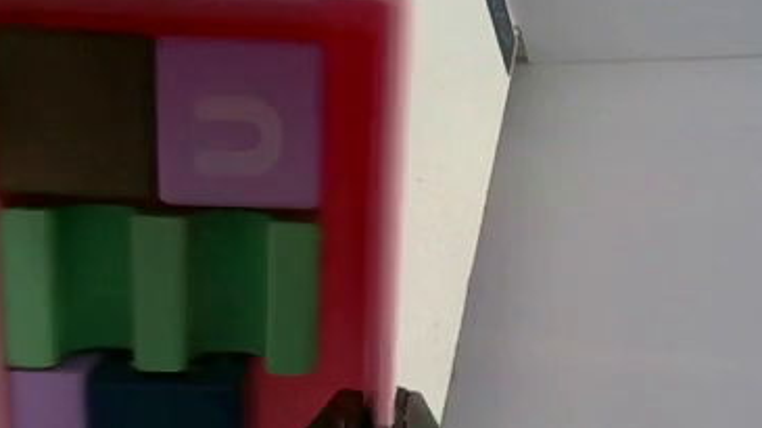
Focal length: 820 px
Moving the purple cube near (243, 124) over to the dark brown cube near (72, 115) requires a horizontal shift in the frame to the left.
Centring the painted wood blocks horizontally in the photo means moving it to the right.
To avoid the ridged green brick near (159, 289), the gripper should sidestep right.
